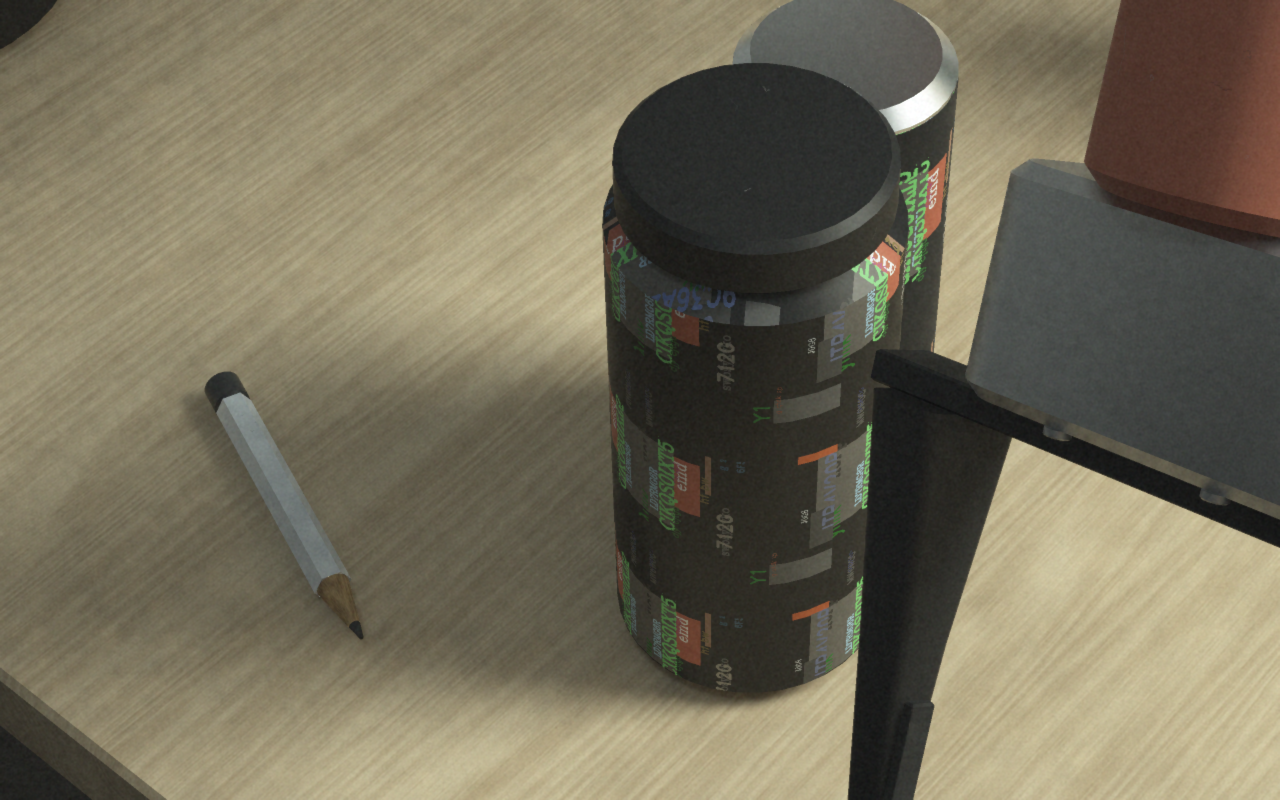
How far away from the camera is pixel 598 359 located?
721 mm

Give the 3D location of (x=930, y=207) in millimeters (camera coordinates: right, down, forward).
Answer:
(69, -46, 614)

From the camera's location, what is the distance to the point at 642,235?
0.542m

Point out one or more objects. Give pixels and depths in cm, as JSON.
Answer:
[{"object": "jar", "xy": [748, 366], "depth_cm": 54.9}]

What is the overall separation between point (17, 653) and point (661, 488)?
180 mm

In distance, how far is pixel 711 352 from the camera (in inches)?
21.58

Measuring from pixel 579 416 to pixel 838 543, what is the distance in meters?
0.125

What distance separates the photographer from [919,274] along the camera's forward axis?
2.060ft

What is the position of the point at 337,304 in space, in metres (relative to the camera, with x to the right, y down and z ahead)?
(-0.087, -0.027, 0.738)

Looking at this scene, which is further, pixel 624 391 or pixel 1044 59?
pixel 1044 59

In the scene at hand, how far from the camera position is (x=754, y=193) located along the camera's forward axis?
53.9cm

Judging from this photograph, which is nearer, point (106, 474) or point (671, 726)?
point (671, 726)

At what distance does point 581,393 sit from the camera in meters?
0.712

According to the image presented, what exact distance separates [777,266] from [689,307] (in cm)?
2.3

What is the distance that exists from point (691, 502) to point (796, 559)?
0.100 feet

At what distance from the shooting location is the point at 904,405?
0.457 meters

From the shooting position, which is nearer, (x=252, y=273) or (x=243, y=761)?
(x=243, y=761)

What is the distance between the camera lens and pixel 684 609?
2.020 ft
